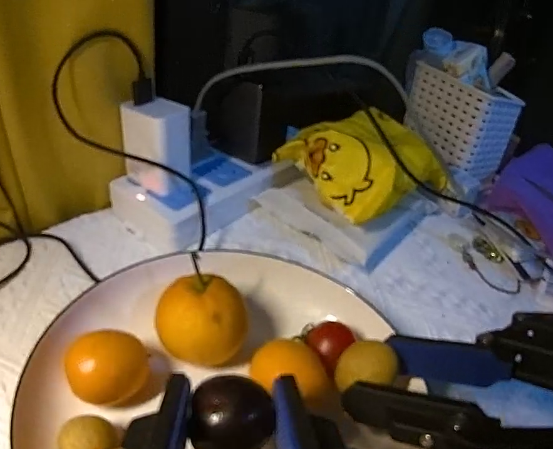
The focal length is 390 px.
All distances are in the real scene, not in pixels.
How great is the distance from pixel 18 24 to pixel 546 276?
419 millimetres

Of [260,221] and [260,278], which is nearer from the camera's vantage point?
[260,278]

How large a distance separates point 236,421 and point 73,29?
217 millimetres

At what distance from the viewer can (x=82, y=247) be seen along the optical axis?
0.771 feet

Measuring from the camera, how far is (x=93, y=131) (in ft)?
0.743

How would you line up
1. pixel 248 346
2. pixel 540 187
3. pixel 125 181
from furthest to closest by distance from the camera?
1. pixel 540 187
2. pixel 125 181
3. pixel 248 346

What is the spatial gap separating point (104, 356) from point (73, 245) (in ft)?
0.418

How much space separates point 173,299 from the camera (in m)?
0.157

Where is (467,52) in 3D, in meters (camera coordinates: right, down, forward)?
(0.189, -0.175, 0.316)

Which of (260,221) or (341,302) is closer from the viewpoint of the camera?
(341,302)

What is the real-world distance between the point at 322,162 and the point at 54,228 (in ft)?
0.647

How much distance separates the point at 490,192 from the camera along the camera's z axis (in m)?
0.338

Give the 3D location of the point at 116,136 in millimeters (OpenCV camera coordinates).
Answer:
(-105, -63, 239)

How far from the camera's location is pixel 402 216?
0.925 ft

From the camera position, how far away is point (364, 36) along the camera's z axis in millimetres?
495

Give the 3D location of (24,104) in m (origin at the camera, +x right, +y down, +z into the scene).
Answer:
(-0.148, -0.080, 0.189)

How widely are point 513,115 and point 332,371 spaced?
1.161 feet

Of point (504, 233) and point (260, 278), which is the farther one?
point (504, 233)

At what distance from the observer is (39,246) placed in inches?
9.02

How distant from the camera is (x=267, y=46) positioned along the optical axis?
0.367 meters

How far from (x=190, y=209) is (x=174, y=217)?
1.2 centimetres

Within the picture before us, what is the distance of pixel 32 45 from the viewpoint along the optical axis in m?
0.171

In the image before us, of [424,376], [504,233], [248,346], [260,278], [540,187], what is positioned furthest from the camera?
[540,187]
